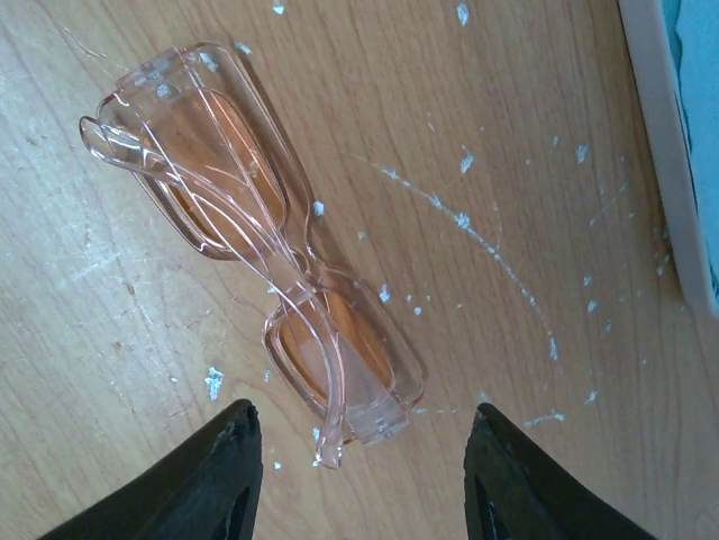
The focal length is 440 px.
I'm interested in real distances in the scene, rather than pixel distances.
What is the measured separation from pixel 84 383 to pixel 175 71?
0.112 metres

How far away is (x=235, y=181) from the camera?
0.480 feet

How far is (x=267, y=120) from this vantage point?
0.143m

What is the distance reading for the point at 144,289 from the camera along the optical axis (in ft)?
0.494

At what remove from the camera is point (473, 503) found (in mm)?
86

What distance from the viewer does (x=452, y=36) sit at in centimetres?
14.6

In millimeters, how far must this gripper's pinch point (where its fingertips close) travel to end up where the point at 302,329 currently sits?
74

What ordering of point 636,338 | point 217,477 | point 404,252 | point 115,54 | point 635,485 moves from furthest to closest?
1. point 635,485
2. point 636,338
3. point 404,252
4. point 115,54
5. point 217,477

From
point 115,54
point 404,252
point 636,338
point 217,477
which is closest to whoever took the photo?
point 217,477

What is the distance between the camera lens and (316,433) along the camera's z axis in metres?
0.179

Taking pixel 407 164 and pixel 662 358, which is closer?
pixel 407 164

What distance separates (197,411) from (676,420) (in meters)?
0.225

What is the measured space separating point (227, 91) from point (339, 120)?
0.121 ft

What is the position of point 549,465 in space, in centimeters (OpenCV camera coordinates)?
(2.8, 2.9, 6.4)

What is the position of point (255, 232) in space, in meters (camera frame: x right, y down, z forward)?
(-0.036, -0.012, 0.152)

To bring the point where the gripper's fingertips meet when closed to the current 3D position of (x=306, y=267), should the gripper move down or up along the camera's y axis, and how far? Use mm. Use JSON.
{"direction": "up", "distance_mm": 33}

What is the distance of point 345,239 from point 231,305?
47 millimetres

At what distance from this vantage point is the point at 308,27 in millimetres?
138

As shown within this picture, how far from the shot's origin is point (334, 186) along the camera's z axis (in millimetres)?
153

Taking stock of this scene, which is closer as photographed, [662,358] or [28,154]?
[28,154]

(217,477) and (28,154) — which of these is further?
(28,154)

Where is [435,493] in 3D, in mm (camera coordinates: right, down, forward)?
(35, 103, 199)

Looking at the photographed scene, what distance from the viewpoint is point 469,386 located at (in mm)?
186

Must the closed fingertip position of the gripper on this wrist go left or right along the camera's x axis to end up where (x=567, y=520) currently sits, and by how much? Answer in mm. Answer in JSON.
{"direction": "right", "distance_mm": 23}

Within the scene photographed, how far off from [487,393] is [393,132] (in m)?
0.116

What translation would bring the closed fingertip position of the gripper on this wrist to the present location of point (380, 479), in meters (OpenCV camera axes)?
(0.008, 0.060, 0.096)

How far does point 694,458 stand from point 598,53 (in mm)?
207
